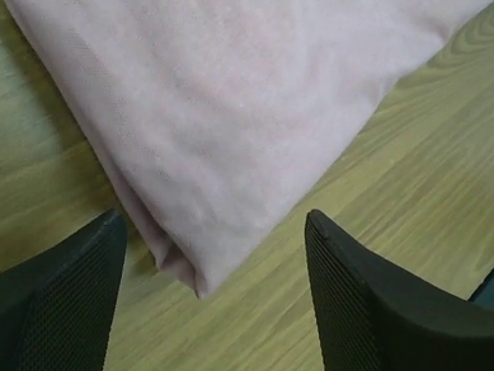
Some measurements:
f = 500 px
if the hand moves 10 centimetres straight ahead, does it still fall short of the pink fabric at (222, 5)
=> no
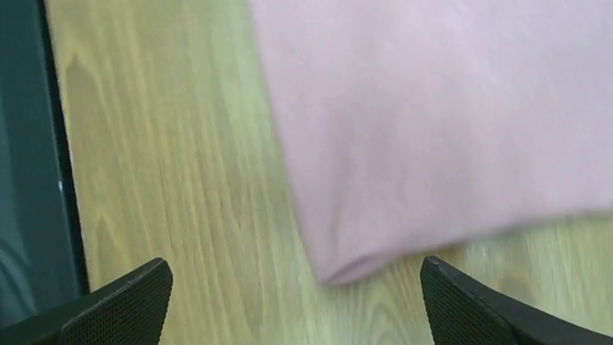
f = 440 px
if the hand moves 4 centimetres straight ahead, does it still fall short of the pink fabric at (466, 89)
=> yes
